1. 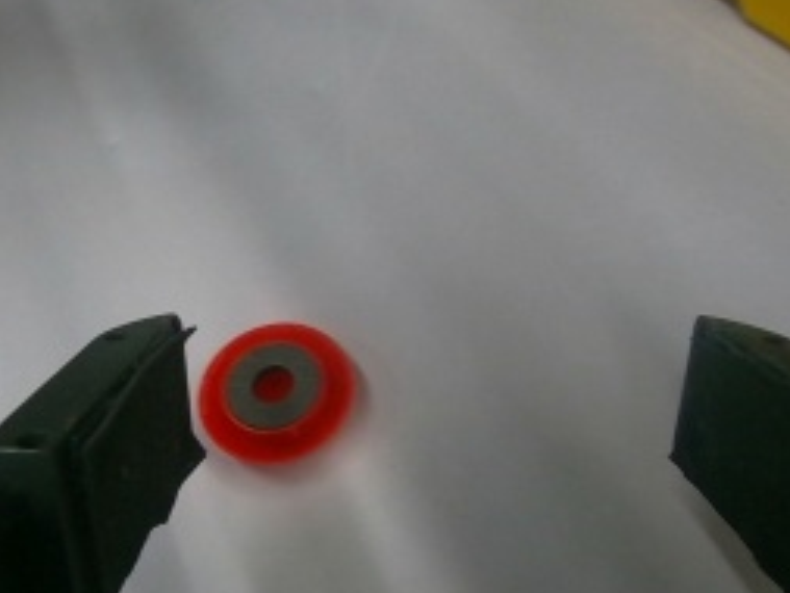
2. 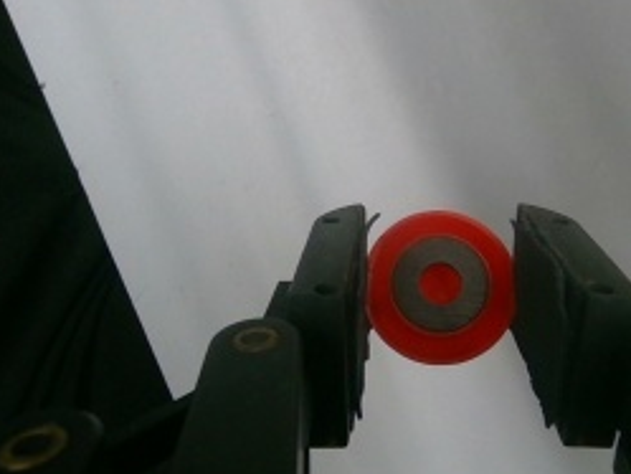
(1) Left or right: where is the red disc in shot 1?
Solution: left
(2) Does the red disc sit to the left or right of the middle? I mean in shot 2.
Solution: right
